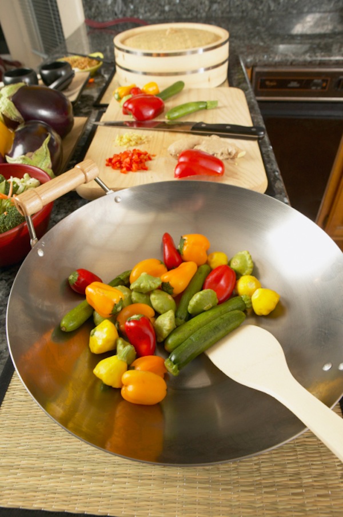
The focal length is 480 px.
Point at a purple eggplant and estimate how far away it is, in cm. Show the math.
Position in the image: (35, 140)
Edges: (14, 132), (62, 152)
Size in the image = √((62 − 14)² + (152 − 132)²) = 52 px
True size ≈ 8.1 cm
Depth = focal length × true size ÷ size in the image = 480 × 8.1 ÷ 52 = 74.8 cm
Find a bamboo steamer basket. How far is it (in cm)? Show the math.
Position in the image: (173, 55)
Edges: (115, 56), (228, 55)
Size in the image = √((228 − 115)² + (56 − 55)²) = 113 px
True size ≈ 24.3 cm
Depth = focal length × true size ÷ size in the image = 480 × 24.3 ÷ 113 = 103.2 cm
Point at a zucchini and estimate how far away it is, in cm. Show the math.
Position in the image: (202, 321)
Edges: (164, 344), (243, 297)
Size in the image = √((243 − 164)² + (344 − 297)²) = 92 px
True size ≈ 11.0 cm
Depth = focal length × true size ÷ size in the image = 480 × 11.0 ÷ 92 = 57.4 cm
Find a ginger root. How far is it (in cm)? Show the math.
Position in the image: (207, 147)
Edges: (171, 144), (244, 151)
Size in the image = √((244 − 171)² + (151 − 144)²) = 73 px
True size ≈ 12.5 cm
Depth = focal length × true size ÷ size in the image = 480 × 12.5 ÷ 73 = 82.2 cm
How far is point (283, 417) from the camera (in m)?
0.49
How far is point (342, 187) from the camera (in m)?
1.24
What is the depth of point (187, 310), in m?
0.60
